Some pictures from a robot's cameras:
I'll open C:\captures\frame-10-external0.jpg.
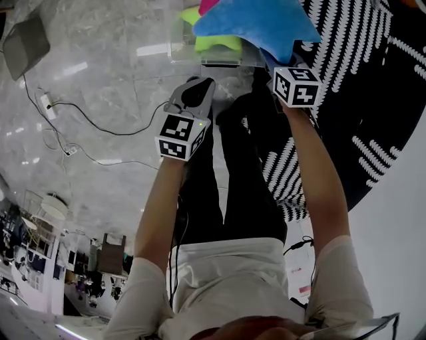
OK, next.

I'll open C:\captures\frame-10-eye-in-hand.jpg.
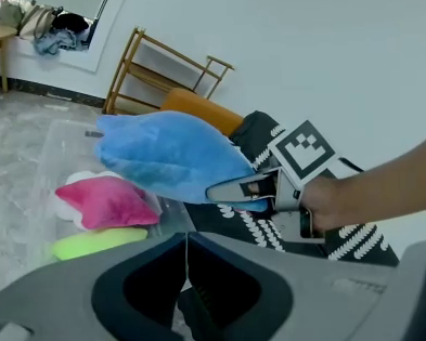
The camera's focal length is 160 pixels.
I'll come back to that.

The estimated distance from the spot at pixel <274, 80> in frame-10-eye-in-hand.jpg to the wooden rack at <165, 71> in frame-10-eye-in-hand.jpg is 36 inches.
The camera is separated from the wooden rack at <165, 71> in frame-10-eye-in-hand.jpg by 47 inches.
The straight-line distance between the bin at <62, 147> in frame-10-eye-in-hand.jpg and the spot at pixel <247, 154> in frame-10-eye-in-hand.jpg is 40 inches.
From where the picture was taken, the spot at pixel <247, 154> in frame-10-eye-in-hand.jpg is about 42 inches away.
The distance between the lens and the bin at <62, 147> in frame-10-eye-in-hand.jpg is 20 inches.
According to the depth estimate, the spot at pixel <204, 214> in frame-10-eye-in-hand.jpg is 21 inches from the camera.
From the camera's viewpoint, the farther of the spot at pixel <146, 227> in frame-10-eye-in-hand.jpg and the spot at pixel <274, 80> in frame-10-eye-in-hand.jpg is the spot at pixel <274, 80> in frame-10-eye-in-hand.jpg.
